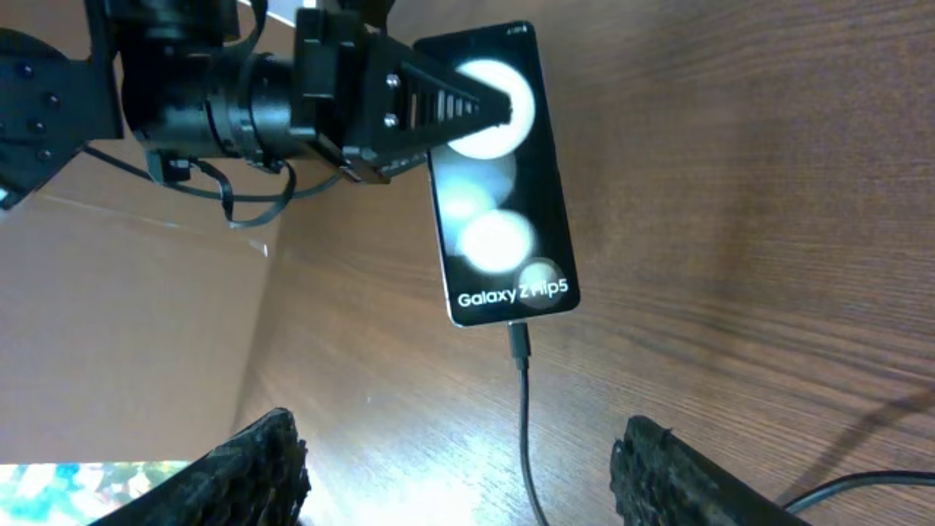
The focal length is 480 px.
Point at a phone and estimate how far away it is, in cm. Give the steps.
Pixel: (504, 235)
Edges: (468, 31), (517, 319)
Apparent size = sqrt((517 - 468)**2 + (319 - 31)**2) = 292 px
Actual size ~ 16.3 cm
Depth = focal length * actual size / apparent size = 480 * 16.3 / 292 = 26.8 cm
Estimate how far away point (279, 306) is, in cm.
81.5
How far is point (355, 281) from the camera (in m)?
0.600
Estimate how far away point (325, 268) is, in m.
0.689
